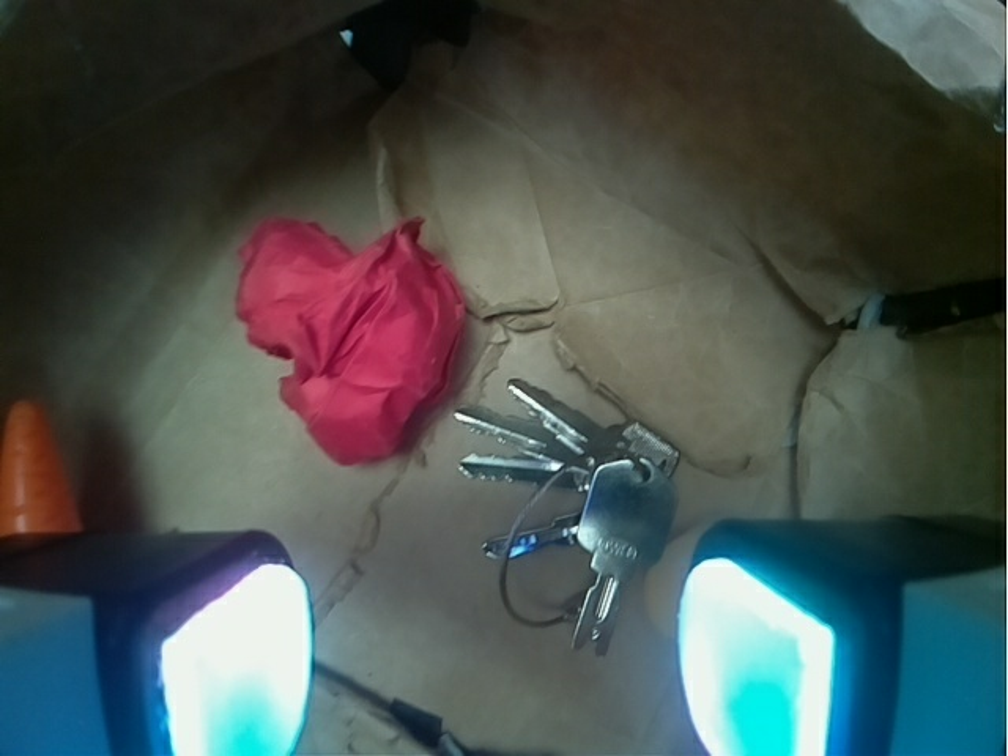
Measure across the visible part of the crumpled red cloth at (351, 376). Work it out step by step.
Physical size ≈ 4.9 cm
Opposite edges: (351, 249), (351, 465)
Size in pixels = 465 - 249 = 216 px
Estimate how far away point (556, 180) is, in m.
0.153
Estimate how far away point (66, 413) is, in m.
0.126
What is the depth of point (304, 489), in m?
0.136
